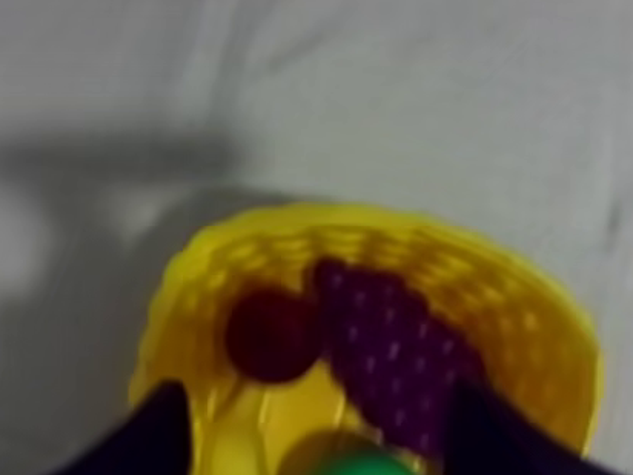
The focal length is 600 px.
From where the picture was taken, point <506, 346> is about 296 millimeters away.
Between point <466, 262> and point <458, 136>, the nearer to the camera turns out to be point <466, 262>.
The depth at point <265, 96> is 372 millimeters.
The camera is separated from point <432, 29> by 377 millimeters.
In camera coordinates, point <632, 5> has a depth of 381 millimeters.
The picture puts point <13, 56> at a depth of 383 millimeters.
